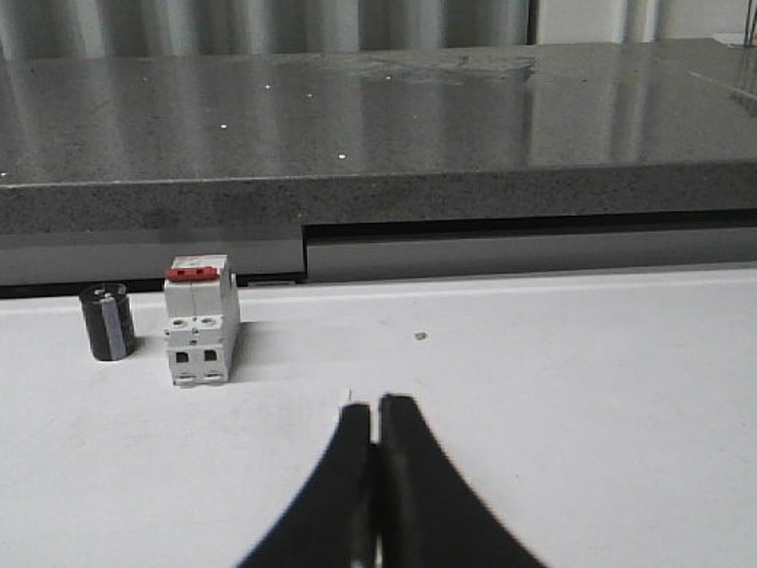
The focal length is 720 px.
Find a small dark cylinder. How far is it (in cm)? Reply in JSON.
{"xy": [105, 302], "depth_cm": 47.3}
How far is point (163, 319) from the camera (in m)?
0.540
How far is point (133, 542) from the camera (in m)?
0.347
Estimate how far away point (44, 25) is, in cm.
110.7
